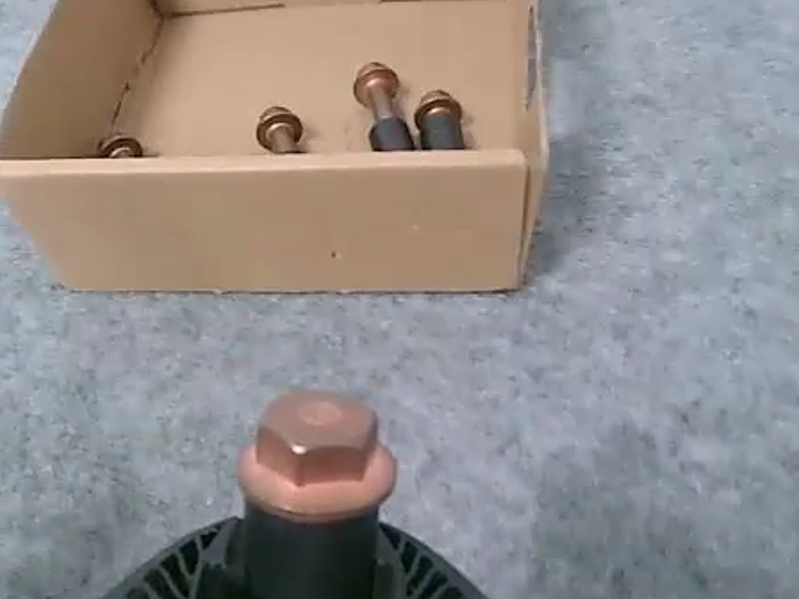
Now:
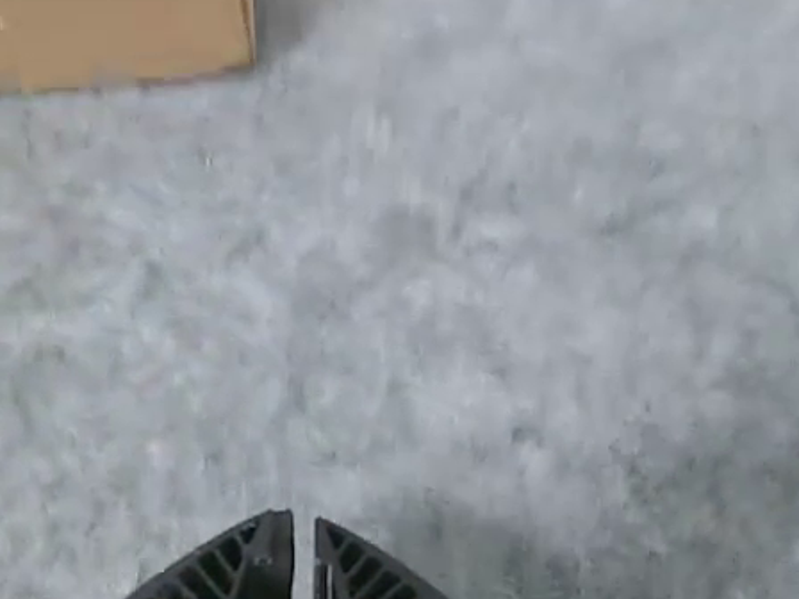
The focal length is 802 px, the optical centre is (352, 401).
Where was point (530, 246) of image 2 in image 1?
[736, 465]
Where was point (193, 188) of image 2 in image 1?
[465, 384]
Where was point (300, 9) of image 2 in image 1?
[556, 237]
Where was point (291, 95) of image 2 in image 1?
[545, 312]
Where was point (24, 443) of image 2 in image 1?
hidden
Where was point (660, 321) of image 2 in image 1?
out of view
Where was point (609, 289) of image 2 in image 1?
out of view
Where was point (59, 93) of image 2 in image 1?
[368, 296]
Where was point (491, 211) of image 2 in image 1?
[704, 430]
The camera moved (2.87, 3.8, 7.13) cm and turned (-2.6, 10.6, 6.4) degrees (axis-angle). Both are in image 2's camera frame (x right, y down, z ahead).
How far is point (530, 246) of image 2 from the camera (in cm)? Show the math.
In image 1: (736, 465)
Lens distortion: small
With the camera's turn undone = (736, 465) rotated by (2.6, -10.6, -6.4) degrees = (569, 393)
Shift in y = 393 - 246 = 147 px
Pixels from centre = 393 - 401 = -8 px
Depth = (focal length * move down - pixels from centre * move ahead) / shift = (802 * 3.8 - (-8) * 7.13) / 147 = (3047.6 - (-57.04)) / 147 = 3104.64 / 147 = 21.1 cm
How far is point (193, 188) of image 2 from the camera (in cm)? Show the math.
In image 1: (465, 384)
Lens distortion: small
With the camera's turn undone = (465, 384) rotated by (2.6, -10.6, -6.4) degrees = (312, 344)
Shift in y = 344 - 188 = 156 px
Pixels from centre = 344 - 401 = -57 px
Depth = (focal length * move down - pixels from centre * move ahead) / shift = (802 * 3.8 - (-57) * 7.13) / 156 = (3047.6 - (-406.41)) / 156 = 3454.01 / 156 = 22.1 cm
